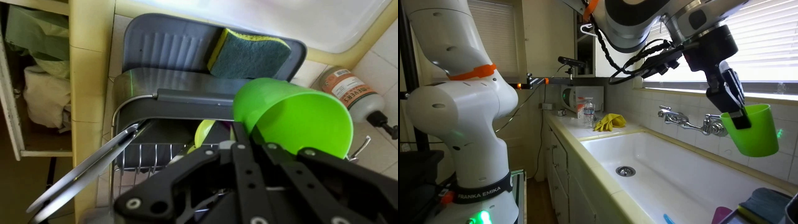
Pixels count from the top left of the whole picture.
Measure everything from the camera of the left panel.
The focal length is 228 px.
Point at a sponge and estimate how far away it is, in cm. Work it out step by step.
Pixel: (250, 56)
Edge pixels: (245, 78), (253, 35)
Size in pixels = √((253 - 245)² + (78 - 35)²) = 44 px
True size ≈ 6.9 cm
Distance from the camera = focal length · true size / size in pixels = 228 · 6.9 / 44 = 35.8 cm
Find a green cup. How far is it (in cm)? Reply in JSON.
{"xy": [304, 121], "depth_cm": 19.2}
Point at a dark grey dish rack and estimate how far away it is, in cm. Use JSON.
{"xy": [193, 107], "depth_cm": 29.8}
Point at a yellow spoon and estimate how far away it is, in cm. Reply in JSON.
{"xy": [203, 132], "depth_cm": 30.4}
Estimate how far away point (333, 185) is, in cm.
10.8
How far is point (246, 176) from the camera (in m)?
0.094
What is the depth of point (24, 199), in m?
1.052
